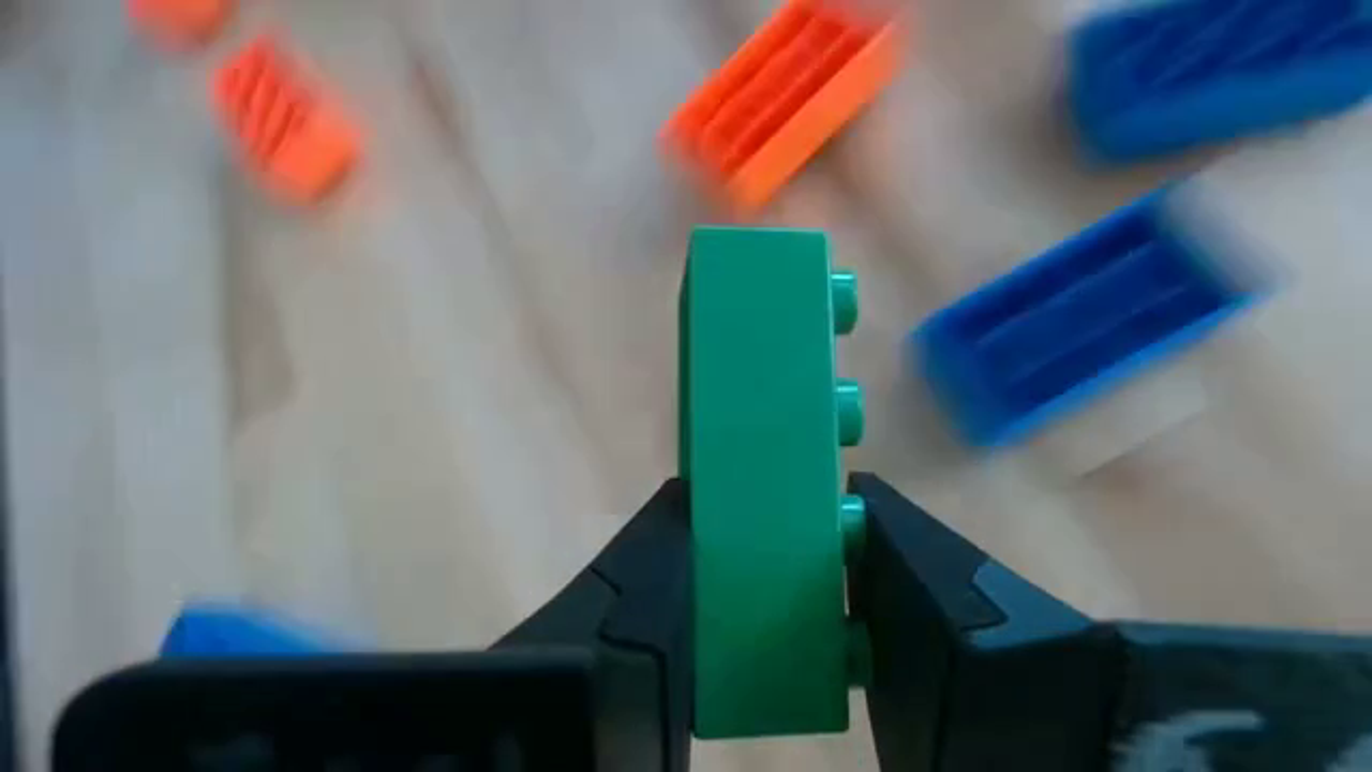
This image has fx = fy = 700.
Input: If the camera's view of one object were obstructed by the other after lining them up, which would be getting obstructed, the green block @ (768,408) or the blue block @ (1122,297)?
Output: The blue block
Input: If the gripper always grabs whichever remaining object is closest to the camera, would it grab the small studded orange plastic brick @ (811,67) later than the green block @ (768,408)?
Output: Yes
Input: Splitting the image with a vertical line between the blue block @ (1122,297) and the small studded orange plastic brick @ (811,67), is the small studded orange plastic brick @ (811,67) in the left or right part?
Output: Left
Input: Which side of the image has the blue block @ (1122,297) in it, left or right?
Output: Right
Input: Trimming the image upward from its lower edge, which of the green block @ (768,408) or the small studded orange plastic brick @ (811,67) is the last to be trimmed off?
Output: The small studded orange plastic brick
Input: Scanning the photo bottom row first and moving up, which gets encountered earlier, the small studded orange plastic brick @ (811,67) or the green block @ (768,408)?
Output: The green block
